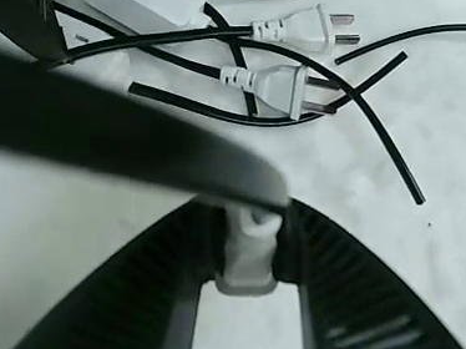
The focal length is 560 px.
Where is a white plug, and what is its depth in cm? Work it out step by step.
Position in the image: (247, 252)
Opposite edges: (225, 249), (274, 256)
Apparent span = sqrt((274 - 225)^2 + (256 - 249)^2) = 49 px
True span ≈ 1.1 cm
Depth = focal length * true span / apparent span = 560 * 1.1 / 49 = 12.6 cm
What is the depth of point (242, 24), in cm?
28.4
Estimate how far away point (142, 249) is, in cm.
11.1
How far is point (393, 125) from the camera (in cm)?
26.1
